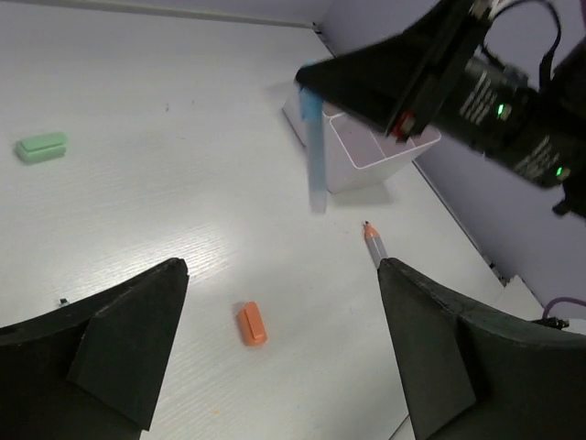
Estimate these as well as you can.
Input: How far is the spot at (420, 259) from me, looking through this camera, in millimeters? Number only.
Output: 602
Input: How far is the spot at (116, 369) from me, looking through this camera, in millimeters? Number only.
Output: 94
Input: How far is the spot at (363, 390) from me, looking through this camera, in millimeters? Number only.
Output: 425
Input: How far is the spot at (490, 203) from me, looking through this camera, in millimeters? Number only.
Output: 725
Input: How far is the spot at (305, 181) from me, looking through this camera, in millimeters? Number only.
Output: 556
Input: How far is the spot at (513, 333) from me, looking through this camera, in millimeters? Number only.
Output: 68
